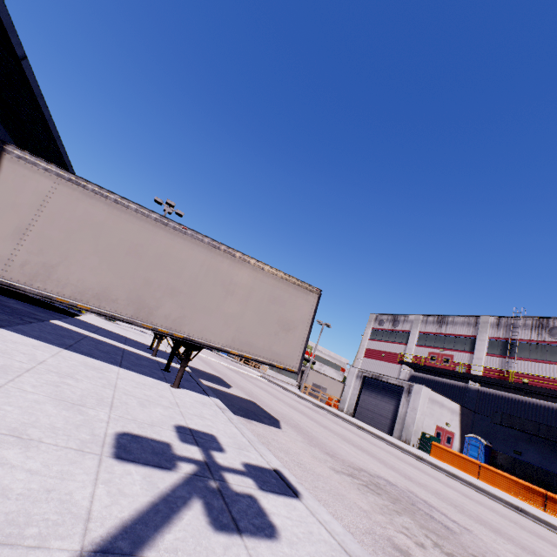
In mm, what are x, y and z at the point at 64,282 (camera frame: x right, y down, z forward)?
(-4774, 88, 6223)

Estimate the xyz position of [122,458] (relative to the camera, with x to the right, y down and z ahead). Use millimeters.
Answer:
(-1609, 1851, 2869)

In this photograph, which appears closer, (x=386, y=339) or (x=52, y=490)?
(x=52, y=490)

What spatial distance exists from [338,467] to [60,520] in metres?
7.11

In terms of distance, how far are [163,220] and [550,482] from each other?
3195 cm

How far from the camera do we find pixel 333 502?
15.9ft

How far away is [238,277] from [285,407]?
10.4 m

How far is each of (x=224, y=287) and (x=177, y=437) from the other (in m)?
4.39

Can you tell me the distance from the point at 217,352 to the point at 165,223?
6087 cm

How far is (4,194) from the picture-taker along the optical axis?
232 inches

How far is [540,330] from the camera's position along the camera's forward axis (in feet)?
84.3

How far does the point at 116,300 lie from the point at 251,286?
11.5ft

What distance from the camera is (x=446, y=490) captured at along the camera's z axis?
422 inches

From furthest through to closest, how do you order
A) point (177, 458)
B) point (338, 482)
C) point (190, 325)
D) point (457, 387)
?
point (457, 387) → point (190, 325) → point (338, 482) → point (177, 458)

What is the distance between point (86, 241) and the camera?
6.49m

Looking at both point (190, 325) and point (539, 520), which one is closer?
point (190, 325)

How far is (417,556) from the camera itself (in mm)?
4117

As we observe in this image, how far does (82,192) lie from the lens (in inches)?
257

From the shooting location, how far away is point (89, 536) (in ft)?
5.87

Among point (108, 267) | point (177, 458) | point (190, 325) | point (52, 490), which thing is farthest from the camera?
point (190, 325)

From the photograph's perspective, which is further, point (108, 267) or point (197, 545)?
point (108, 267)

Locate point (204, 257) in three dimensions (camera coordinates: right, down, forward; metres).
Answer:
(-2.04, -0.59, 7.73)

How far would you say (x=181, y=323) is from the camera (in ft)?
23.9
